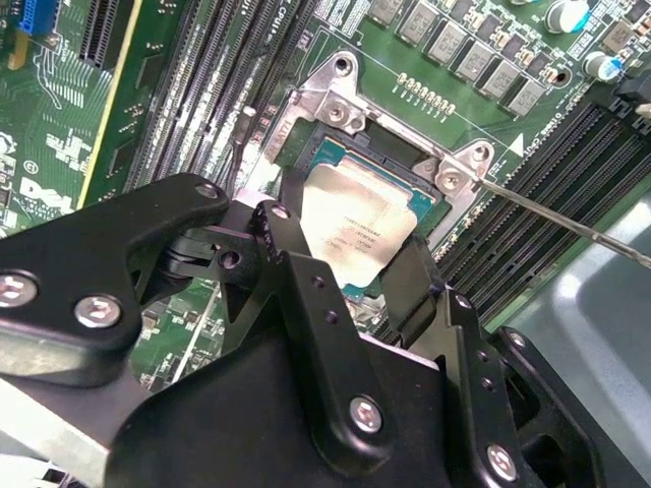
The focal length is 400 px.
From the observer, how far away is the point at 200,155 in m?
0.14

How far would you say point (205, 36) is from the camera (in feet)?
0.40

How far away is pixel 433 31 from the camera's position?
11.8 centimetres

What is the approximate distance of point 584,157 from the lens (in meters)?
0.14

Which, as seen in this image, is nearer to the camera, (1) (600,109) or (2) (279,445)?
(2) (279,445)

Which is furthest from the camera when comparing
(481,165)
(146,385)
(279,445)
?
(146,385)

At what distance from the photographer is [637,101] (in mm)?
116

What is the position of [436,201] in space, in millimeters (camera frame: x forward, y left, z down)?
(147, -41, -15)

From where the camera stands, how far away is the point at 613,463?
8.4 centimetres

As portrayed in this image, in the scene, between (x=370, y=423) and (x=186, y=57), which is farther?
(x=186, y=57)

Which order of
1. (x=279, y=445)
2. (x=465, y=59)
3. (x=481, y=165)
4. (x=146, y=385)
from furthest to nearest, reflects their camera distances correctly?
(x=146, y=385), (x=481, y=165), (x=465, y=59), (x=279, y=445)

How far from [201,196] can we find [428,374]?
0.07 meters

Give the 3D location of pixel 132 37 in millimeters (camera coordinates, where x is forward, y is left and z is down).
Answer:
(97, 46, -50)

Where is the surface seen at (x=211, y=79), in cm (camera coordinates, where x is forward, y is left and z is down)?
(13.0, 3.7, -5.3)

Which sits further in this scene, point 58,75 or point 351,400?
point 58,75

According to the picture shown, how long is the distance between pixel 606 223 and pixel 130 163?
0.18 m

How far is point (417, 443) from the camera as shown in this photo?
0.07 metres

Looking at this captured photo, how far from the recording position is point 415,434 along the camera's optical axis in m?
0.07

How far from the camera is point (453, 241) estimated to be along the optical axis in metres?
0.16

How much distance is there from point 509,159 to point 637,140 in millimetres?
41

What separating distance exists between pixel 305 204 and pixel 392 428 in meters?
0.09

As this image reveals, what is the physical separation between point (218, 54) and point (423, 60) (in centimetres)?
6.5

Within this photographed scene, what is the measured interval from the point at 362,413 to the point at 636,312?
0.13 m
